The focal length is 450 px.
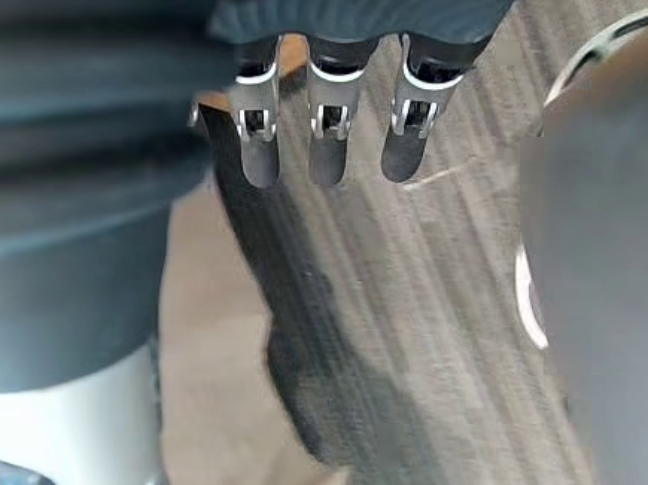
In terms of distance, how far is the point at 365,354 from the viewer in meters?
0.69

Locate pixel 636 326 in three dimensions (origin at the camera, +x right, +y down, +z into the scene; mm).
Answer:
(66, 18, 99)

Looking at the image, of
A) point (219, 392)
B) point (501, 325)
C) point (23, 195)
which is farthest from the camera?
point (501, 325)

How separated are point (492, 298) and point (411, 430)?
0.813ft

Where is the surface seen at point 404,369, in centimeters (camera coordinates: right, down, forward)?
(12.1, 19.3, 67.7)

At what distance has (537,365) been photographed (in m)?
0.61

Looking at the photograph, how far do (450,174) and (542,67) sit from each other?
148 mm

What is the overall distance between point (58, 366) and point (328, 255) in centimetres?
61.2

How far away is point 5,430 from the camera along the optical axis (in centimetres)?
5.8

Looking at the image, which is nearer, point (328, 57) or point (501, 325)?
point (328, 57)

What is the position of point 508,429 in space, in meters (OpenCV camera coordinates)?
(0.261, 0.266, 0.640)

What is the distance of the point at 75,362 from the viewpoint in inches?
2.28

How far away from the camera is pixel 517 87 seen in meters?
0.54

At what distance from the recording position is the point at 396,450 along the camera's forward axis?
0.70 m

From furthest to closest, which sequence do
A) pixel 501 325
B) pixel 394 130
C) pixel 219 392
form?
pixel 501 325, pixel 219 392, pixel 394 130

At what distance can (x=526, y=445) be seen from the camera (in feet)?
2.08

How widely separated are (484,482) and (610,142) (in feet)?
2.30

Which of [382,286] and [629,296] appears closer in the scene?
[629,296]

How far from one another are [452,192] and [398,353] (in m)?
0.25

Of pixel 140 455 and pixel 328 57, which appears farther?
pixel 328 57

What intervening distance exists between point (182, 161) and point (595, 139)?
0.10 meters

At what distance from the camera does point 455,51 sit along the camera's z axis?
4.31 inches

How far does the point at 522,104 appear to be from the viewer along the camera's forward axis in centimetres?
54.1
